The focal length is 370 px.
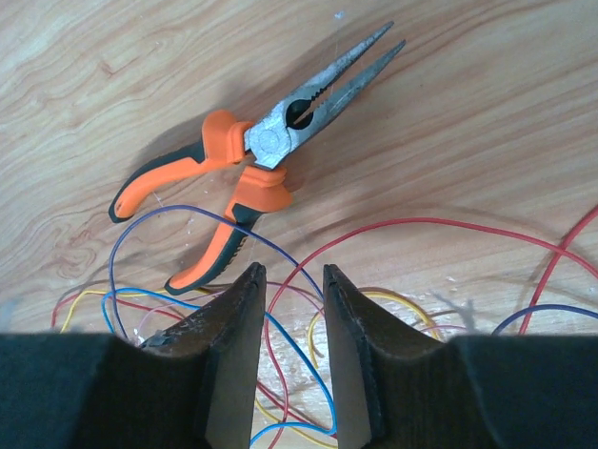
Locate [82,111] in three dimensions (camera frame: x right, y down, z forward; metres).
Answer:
(-0.116, -0.061, 0.195)

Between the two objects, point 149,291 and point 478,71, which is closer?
point 478,71

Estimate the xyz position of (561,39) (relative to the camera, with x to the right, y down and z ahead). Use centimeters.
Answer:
(8.2, -5.8, 11.5)

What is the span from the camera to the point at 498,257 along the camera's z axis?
0.14 meters

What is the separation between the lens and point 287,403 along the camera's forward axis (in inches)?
8.23

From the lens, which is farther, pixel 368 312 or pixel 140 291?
pixel 140 291

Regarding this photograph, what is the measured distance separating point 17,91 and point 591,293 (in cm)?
29.6

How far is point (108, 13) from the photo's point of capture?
171 mm

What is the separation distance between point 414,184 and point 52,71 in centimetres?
19.5

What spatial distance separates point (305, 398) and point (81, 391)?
0.628ft

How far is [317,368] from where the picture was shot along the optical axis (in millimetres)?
192

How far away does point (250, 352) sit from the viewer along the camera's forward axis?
0.308 feet

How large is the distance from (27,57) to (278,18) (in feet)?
0.49

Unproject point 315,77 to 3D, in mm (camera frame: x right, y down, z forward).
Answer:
(6, -51, 128)

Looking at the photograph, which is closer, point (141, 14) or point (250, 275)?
point (250, 275)

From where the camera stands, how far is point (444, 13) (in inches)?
4.86

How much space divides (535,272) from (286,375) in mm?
132

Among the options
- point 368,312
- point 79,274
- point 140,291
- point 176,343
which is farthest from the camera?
point 79,274

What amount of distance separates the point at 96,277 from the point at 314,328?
148mm

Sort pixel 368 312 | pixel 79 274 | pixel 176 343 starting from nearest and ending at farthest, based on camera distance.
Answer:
pixel 176 343, pixel 368 312, pixel 79 274

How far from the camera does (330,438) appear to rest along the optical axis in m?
0.20

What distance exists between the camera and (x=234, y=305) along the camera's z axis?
99 millimetres

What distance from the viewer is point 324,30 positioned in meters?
0.14
